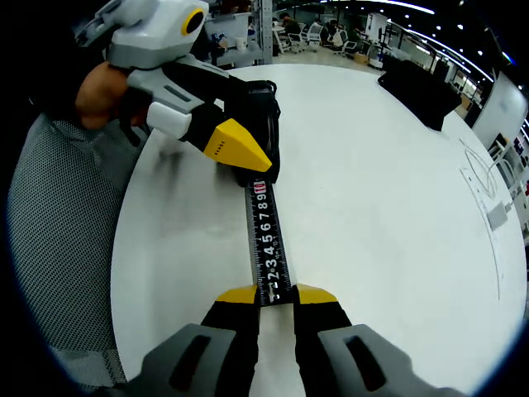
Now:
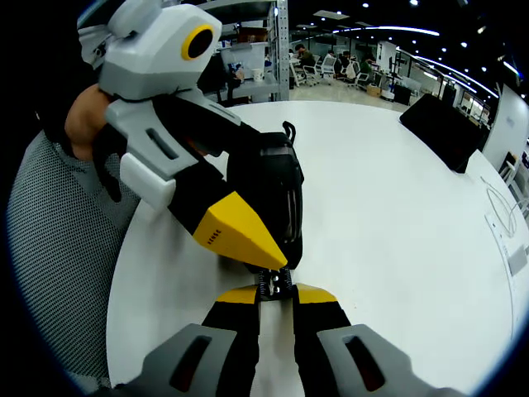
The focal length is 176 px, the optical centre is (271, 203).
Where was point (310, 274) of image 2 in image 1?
[292, 189]
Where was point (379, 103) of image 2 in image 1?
[365, 70]
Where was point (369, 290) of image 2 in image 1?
[344, 204]
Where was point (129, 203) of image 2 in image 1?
[128, 161]
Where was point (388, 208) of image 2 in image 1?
[359, 145]
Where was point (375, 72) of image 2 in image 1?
[364, 41]
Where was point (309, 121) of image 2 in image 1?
[291, 82]
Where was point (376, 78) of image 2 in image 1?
[364, 47]
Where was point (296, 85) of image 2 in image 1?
[280, 52]
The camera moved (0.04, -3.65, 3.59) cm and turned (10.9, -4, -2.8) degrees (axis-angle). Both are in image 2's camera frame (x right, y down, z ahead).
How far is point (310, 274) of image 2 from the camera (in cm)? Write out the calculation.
Same point in image 1: (292, 189)
Lens distortion: too large to triangulate
Estimated depth ≈ 12.9 cm
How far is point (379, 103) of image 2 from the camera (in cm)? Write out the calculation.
Same point in image 1: (365, 70)
Lens distortion: too large to triangulate
Estimated depth ≈ 281.1 cm
